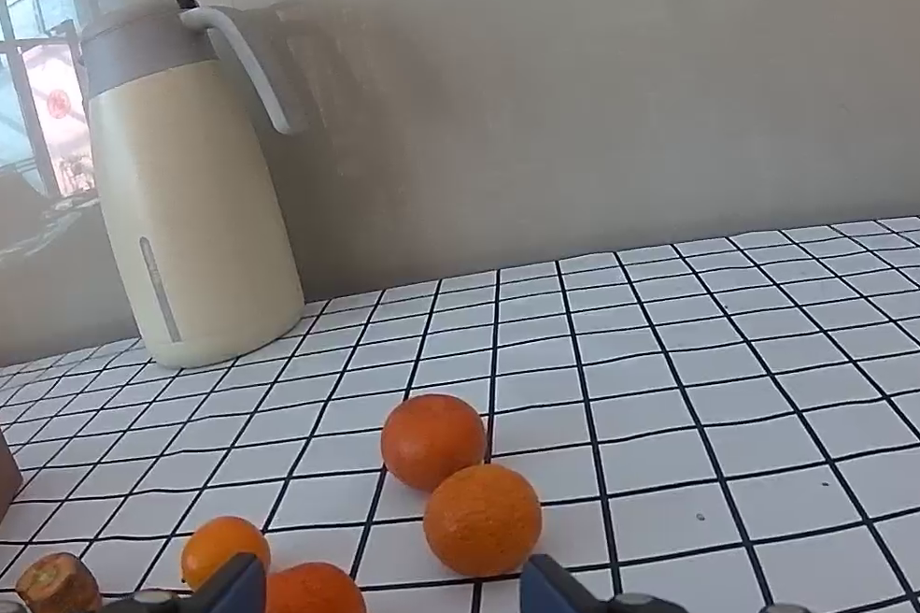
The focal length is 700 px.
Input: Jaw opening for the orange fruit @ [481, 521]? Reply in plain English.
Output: The real width of the orange fruit @ [481, 521] is roughly 0.039 m.
